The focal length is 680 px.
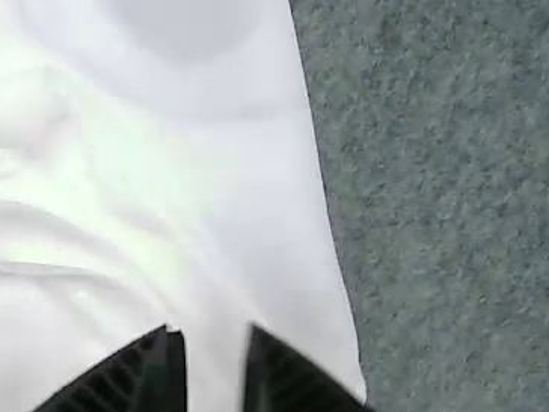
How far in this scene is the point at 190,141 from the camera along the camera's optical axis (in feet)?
0.618

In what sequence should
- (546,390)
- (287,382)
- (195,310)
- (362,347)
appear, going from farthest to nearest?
(546,390), (362,347), (195,310), (287,382)

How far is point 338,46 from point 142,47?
0.185 feet

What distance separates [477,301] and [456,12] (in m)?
0.105

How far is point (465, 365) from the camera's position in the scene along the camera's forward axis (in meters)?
0.266

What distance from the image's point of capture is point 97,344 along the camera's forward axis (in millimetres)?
197

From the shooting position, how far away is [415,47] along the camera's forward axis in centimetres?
20.9

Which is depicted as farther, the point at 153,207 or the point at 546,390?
the point at 546,390

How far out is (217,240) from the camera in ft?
0.664

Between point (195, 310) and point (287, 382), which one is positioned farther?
point (195, 310)

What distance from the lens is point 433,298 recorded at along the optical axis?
24.7 cm

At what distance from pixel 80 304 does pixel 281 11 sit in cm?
9.8

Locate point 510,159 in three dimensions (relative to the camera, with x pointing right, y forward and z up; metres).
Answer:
(0.079, 0.239, 0.015)

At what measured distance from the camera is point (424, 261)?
0.785 ft

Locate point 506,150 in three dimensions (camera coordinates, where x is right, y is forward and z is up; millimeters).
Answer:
(77, 237, 18)

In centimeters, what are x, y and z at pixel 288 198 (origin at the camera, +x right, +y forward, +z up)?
(0.4, 20.7, 0.2)

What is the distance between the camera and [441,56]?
214 mm

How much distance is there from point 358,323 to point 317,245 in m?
0.037

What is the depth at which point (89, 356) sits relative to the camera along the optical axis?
198mm

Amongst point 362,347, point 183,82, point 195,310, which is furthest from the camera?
point 362,347

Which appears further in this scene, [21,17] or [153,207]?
[153,207]

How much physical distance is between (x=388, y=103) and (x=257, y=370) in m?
0.115

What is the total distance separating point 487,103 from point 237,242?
9.3 centimetres
